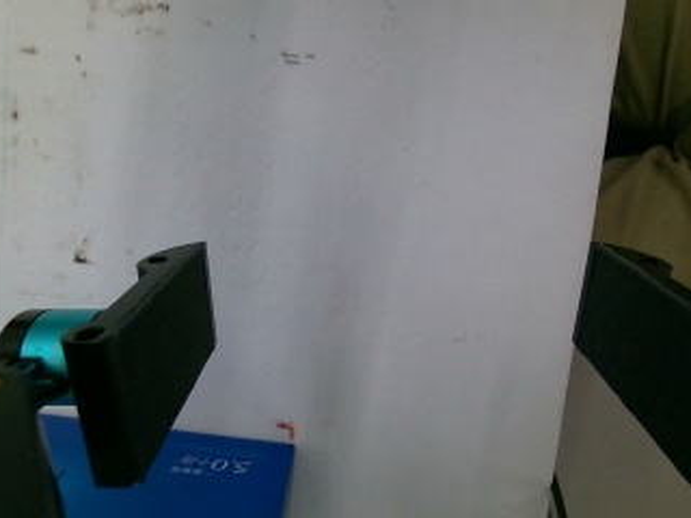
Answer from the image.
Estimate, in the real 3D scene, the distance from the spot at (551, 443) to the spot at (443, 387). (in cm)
6.5 cm

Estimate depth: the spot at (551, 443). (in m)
0.241 m

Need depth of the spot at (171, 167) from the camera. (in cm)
22.8 cm

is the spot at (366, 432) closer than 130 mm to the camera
No

